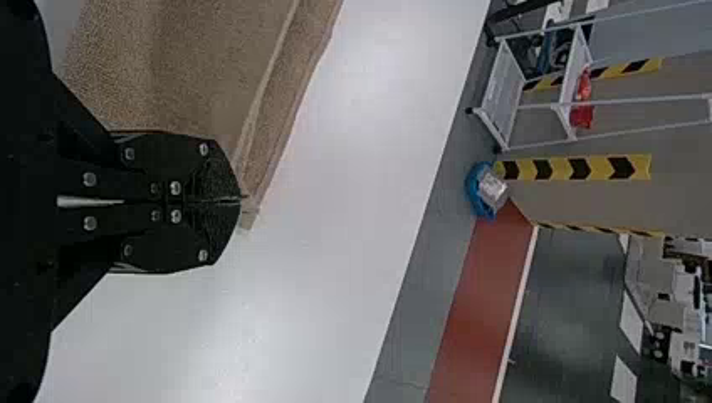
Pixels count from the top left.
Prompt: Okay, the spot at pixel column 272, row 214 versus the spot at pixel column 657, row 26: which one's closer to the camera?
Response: the spot at pixel column 272, row 214

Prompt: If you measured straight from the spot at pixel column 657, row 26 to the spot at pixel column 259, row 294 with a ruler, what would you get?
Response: about 2.65 m

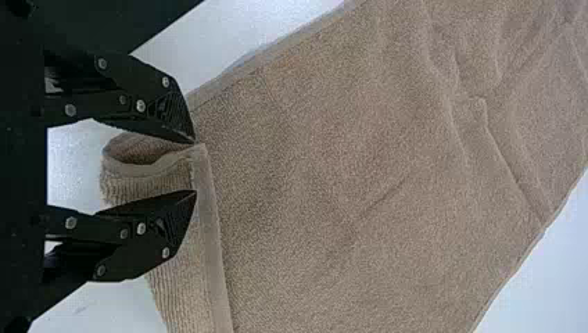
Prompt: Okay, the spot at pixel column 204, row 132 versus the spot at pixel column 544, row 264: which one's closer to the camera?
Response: the spot at pixel column 204, row 132

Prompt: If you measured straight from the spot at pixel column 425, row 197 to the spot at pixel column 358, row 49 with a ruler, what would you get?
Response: about 0.15 m

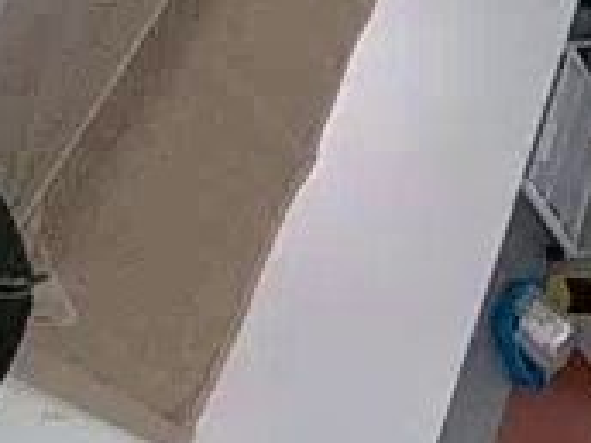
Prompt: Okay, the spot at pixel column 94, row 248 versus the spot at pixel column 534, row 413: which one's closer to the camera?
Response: the spot at pixel column 94, row 248

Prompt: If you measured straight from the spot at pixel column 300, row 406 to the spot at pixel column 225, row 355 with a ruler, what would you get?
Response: about 0.08 m

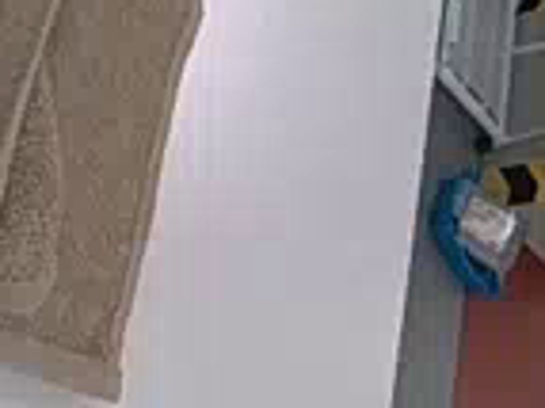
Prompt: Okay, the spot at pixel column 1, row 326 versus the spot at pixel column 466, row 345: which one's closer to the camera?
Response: the spot at pixel column 1, row 326

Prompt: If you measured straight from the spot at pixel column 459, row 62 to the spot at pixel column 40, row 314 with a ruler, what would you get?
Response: about 2.12 m

